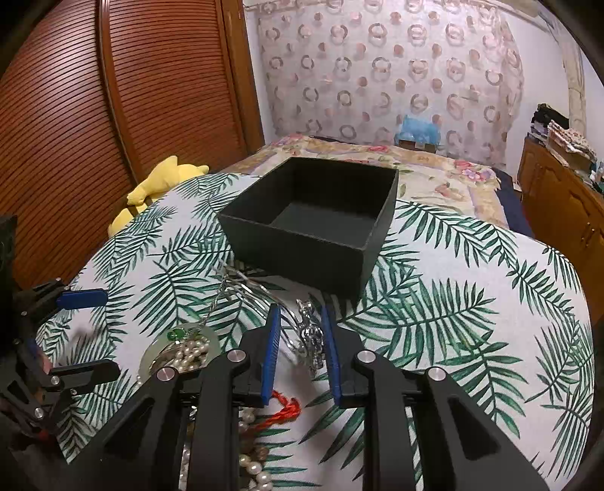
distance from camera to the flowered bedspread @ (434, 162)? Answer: Roughly 101.9 cm.
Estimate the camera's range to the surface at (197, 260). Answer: I'd say 23.8 cm.
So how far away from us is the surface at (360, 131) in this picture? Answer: I'd say 180.4 cm.
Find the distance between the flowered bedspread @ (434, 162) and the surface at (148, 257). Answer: Roughly 128.4 cm.
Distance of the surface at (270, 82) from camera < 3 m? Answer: yes
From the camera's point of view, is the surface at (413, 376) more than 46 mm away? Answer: yes
